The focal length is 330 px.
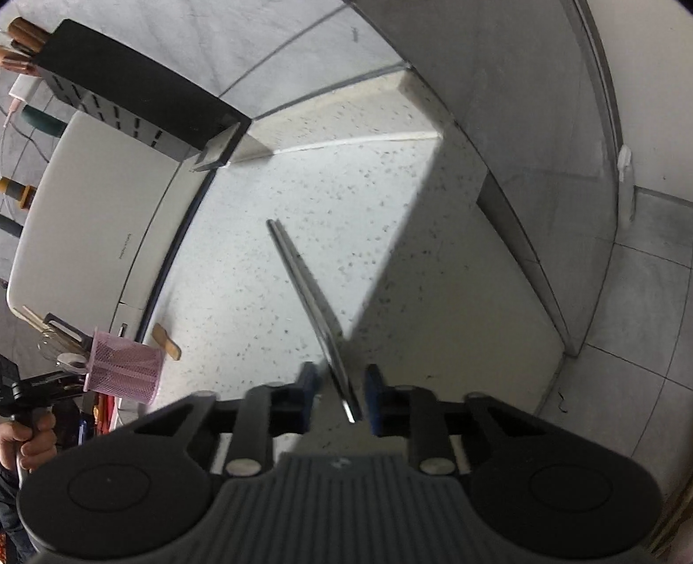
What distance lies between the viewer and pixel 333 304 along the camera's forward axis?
18.1 centimetres

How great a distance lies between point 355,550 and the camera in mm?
35

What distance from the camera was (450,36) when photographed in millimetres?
149

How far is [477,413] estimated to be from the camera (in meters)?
0.08

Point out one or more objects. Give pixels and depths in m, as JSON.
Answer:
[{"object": "holder", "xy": [126, 367], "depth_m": 0.332}, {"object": "wooden spatula", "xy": [167, 342], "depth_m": 0.374}]

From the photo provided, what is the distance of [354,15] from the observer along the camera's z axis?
0.395 ft

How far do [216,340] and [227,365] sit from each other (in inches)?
1.46

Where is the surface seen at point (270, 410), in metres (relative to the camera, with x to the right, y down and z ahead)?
(-0.020, 0.034, 0.082)

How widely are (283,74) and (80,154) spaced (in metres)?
0.39

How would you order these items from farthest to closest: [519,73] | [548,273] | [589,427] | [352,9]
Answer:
[589,427] → [548,273] → [519,73] → [352,9]

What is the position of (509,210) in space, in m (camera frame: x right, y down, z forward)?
(0.131, -0.058, 0.240)

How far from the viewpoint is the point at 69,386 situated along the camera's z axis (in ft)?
0.95

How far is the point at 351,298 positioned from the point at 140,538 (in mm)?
149

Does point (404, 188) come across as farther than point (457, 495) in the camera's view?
Yes

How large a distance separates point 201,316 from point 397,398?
10.65 inches

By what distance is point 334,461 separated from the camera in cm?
5.7

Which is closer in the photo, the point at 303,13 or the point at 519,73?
the point at 303,13

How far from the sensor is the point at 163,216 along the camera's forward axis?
0.47 m
